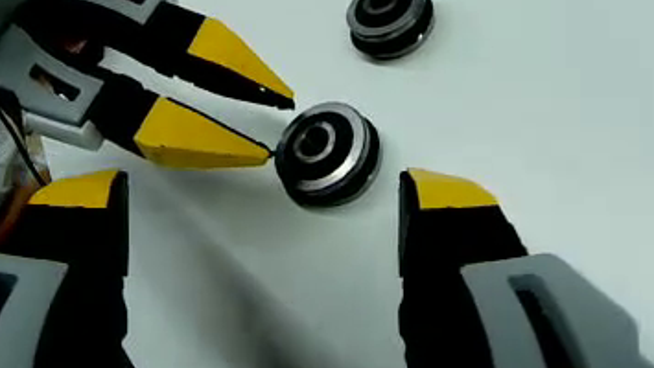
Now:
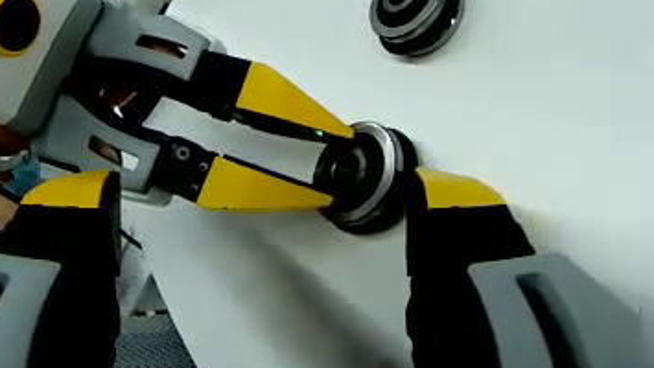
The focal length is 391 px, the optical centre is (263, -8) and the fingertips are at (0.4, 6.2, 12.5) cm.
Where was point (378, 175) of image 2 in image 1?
[343, 154]
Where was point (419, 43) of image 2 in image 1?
[390, 46]
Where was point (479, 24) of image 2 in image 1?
[449, 42]
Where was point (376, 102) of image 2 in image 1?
[342, 91]
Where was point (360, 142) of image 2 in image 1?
[331, 120]
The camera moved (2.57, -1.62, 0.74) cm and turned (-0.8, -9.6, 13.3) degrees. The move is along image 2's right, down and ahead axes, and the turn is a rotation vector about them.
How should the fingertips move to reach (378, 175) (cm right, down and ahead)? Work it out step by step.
Match in image 1: (343, 154)
Lens distortion: large, but it has little effect on this depth
With the camera's turn undone = (343, 154) rotated by (0.8, 9.6, -13.3) degrees = (450, 125)
Disparity in x = 450 - 378 = 72 px
Pixels from centre = 450 - 263 = 187 px
Depth = (focal length * move right - pixels from centre * move ahead) / disparity = (391 * 2.57 - 187 * 0.74) / 72 = (1004.87 - 138.38) / 72 = 866.49 / 72 = 12.0 cm
Right of the camera ≈ 4.0 cm
Down from the camera ≈ 6.3 cm
From the fingertips = (right, down, depth) - fingertips = (4.0, 6.3, 12.0) - (0.4, 6.2, 12.5) = (3.6, 0.1, -0.5) cm
Is that point where the fingertips would close? maybe
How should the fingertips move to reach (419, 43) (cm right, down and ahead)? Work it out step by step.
Match in image 1: (390, 46)
Lens distortion: small
With the camera's turn undone = (390, 46) rotated by (0.8, 9.6, -13.3) degrees = (476, 3)
Disparity in x = 476 - 419 = 57 px
Pixels from centre = 476 - 263 = 213 px
Depth = (focal length * move right - pixels from centre * move ahead) / disparity = (391 * 2.57 - 213 * 0.74) / 57 = (1004.87 - 157.62) / 57 = 847.25 / 57 = 14.9 cm
Right of the camera ≈ 6.3 cm
Down from the camera ≈ 2.0 cm
From the fingertips = (right, down, depth) - fingertips = (6.3, 2.0, 14.9) - (0.4, 6.2, 12.5) = (5.9, -4.2, 2.4) cm
Is that point where the fingertips would close? no
